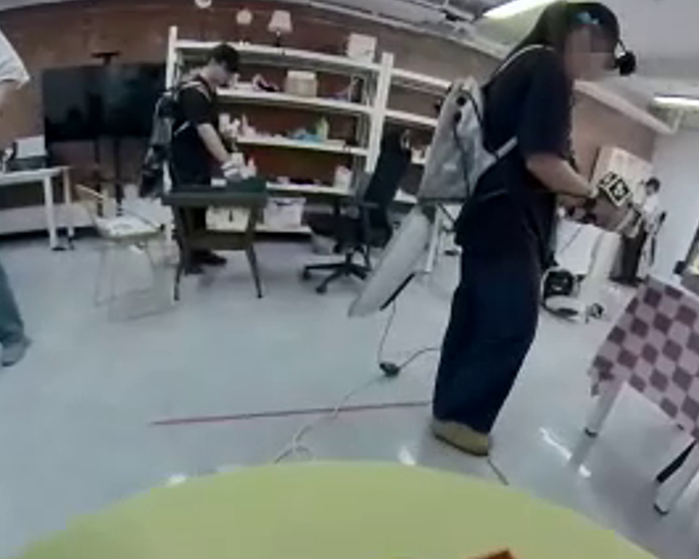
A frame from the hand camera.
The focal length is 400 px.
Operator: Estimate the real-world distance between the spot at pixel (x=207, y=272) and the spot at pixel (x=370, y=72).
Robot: 2.82 m.
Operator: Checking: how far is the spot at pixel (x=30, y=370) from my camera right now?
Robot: 1.68 m.
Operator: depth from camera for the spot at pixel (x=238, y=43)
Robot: 3.95 m.
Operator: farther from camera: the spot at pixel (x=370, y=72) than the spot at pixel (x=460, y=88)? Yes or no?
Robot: Yes.
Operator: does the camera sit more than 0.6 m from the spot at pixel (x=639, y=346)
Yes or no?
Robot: Yes.
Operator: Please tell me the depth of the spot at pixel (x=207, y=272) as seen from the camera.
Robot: 3.25 m.
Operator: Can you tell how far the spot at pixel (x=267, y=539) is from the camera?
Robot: 0.24 m.
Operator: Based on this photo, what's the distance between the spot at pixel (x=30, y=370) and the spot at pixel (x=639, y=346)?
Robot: 2.74 m.
